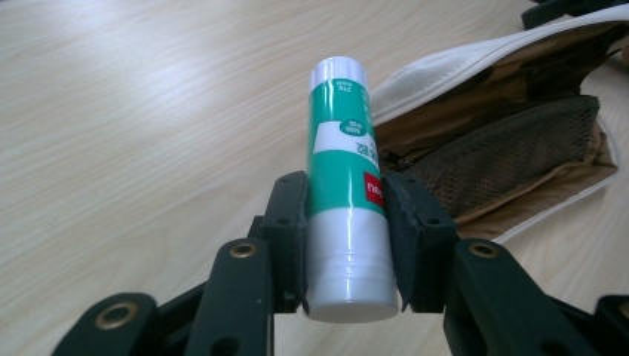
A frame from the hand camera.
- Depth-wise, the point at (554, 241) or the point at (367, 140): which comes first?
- the point at (367, 140)
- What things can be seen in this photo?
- A glue stick, an open pouch, black gripper fingers, a wooden table
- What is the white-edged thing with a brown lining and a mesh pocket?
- An open pouch
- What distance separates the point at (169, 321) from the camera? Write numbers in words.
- seven centimetres
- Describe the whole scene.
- A black two-fingered gripper is holding a green and white glue stick above a light wood-grain surface. Behind it on the right, a pouch with a white edge lies open, showing its brown lining and a mesh pocket. Part of a dark object is visible at the top right corner.
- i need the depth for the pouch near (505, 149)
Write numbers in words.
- twenty-one centimetres
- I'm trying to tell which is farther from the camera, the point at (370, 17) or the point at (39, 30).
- the point at (370, 17)
